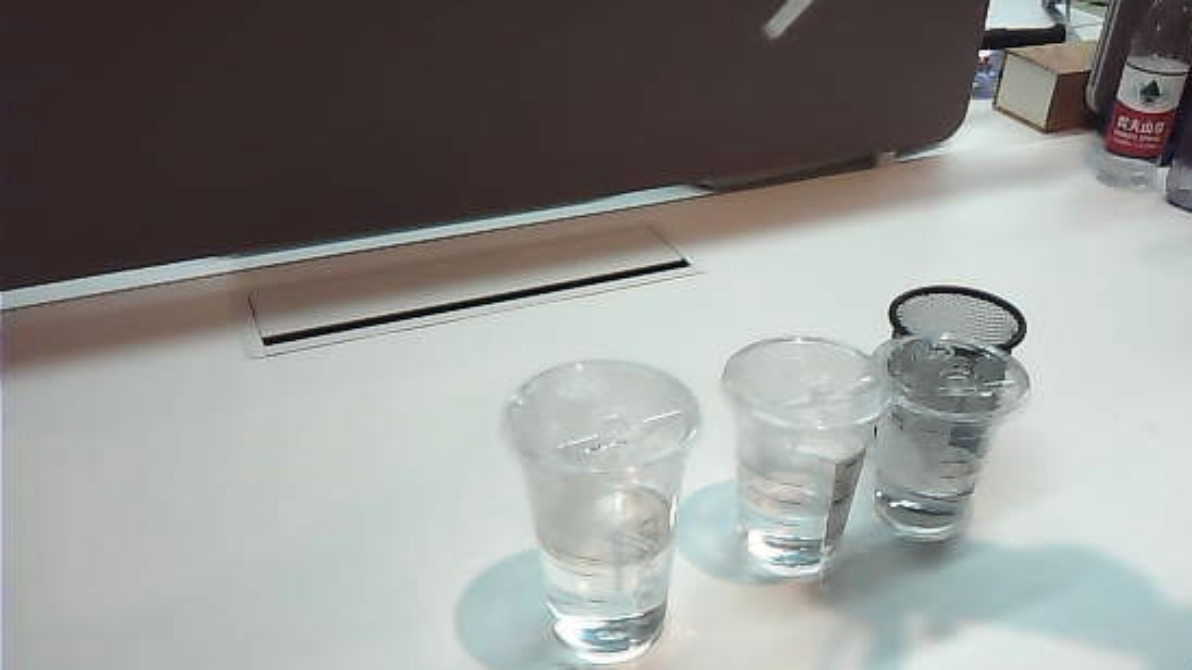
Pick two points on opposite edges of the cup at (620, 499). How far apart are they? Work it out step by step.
Actual size ≈ 15.7 cm
Opposite edges: (586, 361), (654, 637)
Size in pixels = √((654 − 586)² + (637 − 361)²) = 284 px
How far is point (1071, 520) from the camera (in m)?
0.660
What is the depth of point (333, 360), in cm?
77.6
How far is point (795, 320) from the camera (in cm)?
85.4
